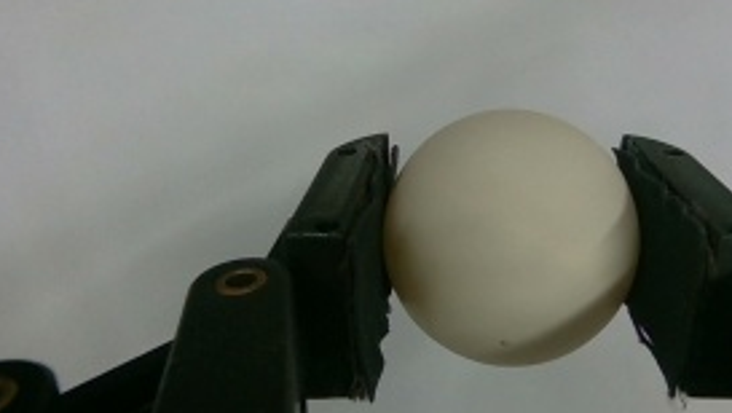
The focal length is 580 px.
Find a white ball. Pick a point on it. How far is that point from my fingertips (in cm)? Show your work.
Where the fingertips would meet: at (500, 202), depth ≈ 11.4 cm
White ball: at (510, 226), depth ≈ 7.9 cm
Forward = object depth - fingertip depth = 7.9 - 11.4 = -3.5 cm
Right of the fingertips ≈ -0.1 cm
Down from the fingertips ≈ 0.1 cm
Total distance = √(forward² + right² + down²) = √((-3.5)² + (-0.1)² + 0.1²) = 3.5 cm
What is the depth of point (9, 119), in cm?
20.6
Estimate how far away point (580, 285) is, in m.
0.08
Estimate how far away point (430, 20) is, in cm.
22.4
